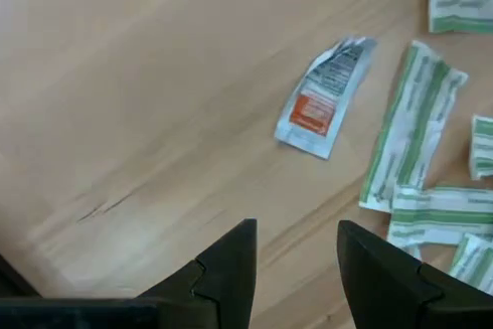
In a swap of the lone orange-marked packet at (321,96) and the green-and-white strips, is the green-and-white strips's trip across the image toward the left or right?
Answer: left
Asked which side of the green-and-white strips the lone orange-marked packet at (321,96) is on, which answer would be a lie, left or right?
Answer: right
